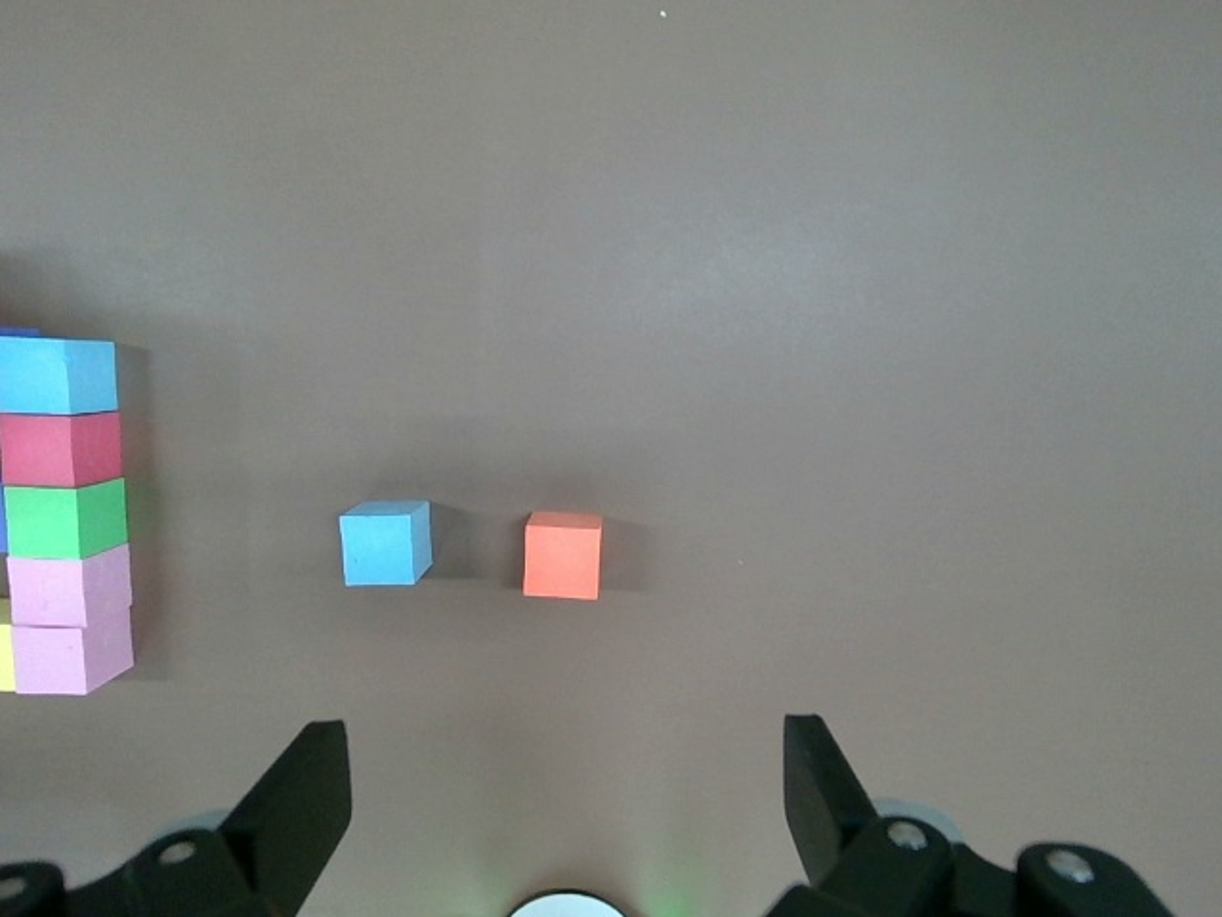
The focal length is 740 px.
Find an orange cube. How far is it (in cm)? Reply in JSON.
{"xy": [562, 539], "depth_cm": 60.4}
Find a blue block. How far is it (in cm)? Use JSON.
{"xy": [384, 533], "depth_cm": 60.0}
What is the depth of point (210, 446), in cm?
65.5
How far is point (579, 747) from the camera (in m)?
0.695
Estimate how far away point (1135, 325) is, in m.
0.632
